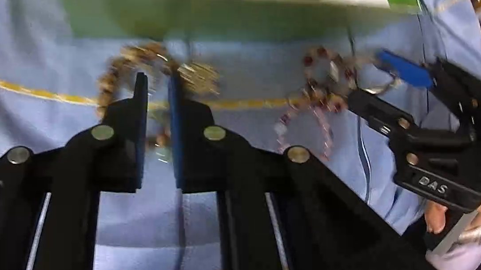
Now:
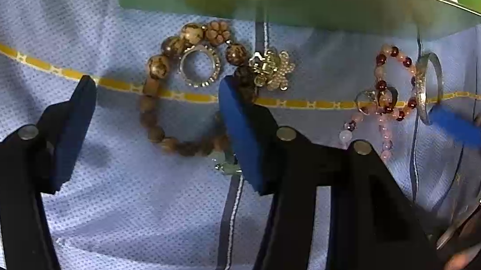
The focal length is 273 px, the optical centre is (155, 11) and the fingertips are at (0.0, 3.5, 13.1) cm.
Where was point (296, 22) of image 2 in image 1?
[221, 38]
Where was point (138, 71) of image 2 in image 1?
[92, 87]
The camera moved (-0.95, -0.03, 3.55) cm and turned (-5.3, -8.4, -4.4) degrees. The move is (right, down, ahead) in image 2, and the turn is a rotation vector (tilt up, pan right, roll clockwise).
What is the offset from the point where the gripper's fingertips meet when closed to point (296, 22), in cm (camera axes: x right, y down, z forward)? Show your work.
Match in image 1: (221, 38)
Lens distortion: too large to triangulate
Depth by eye ≈ 13.6 cm
Right of the camera ≈ 7.8 cm
Down from the camera ≈ 0.6 cm
Offset = (right, down, depth) − fingertips = (7.8, 0.6, 13.6) − (0.0, 3.5, 13.1) = (7.8, -2.9, 0.5) cm
Between the fingers? no
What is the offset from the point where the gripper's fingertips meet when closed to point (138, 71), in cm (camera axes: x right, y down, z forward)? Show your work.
Match in image 1: (92, 87)
Lens distortion: too large to triangulate
Depth by eye ≈ 13.2 cm
Right of the camera = (x − centre x) × depth / focal length = (138 − 155) × 13.2 / 273 = -0.8 cm
Down from the camera = (y − centre y) × depth / focal length = (71 − 11) × 13.2 / 273 = 2.9 cm
Offset = (right, down, depth) − fingertips = (-0.8, 2.9, 13.2) − (0.0, 3.5, 13.1) = (-0.8, -0.6, 0.1) cm
Between the fingers? yes
